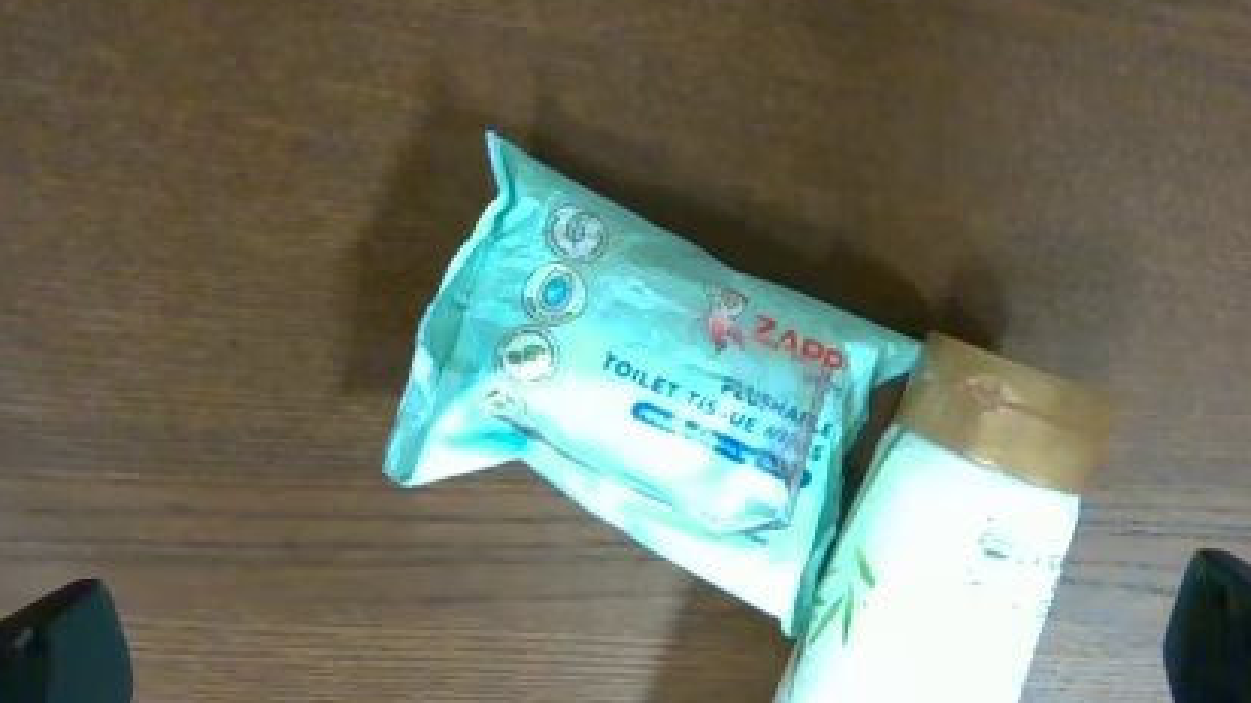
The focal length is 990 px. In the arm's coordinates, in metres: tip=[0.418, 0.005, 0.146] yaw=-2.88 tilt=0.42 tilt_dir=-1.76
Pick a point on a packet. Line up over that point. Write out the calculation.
Packet: pixel (628, 368)
Where the gripper would land: (511, 395)
Gap right in the image: about 0.026 m
Gap up in the image: about 0.005 m
Image right, in the arm's axes = (cos(yaw), sin(yaw)) = (cos(-2.88), sin(-2.88)) = (-0.966, -0.259)
Image up, in the arm's axes = (-sin(yaw), cos(yaw)) = (0.259, -0.966)
Move = gap right * image right + gap up * image up = 0.026 * (-0.966, -0.259) + 0.005 * (0.259, -0.966) = (-0.024, -0.012) m
Target = tip + move = (0.418, 0.005) + (-0.024, -0.012) = (0.394, -0.007) m
Length of the move = sqrt((-0.024)^2 + (-0.012)^2) = 0.027 m
Lined up to begin with (within 0.02 m)? 0.027 >= 0.02, so no
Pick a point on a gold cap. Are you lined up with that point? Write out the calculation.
Gold cap: pixel (1031, 422)
Where the gripper would land: (511, 395)
Gap right in the image: about 0.121 m
Gap up in the image: about -0.009 m
Image right, in the arm's axes = (cos(yaw), sin(yaw)) = (cos(-2.88), sin(-2.88)) = (-0.966, -0.259)
Image up, in the arm's axes = (-sin(yaw), cos(yaw)) = (0.259, -0.966)
Move = gap right * image right + gap up * image up = 0.121 * (-0.966, -0.259) + (-0.009) * (0.259, -0.966) = (-0.119, -0.023) m
Target = tip + move = (0.418, 0.005) + (-0.119, -0.023) = (0.299, -0.018) m
Length of the move = sqrt((-0.119)^2 + (-0.023)^2) = 0.121 m
Lined up (within 0.02 m)? 0.121 >= 0.02, so no
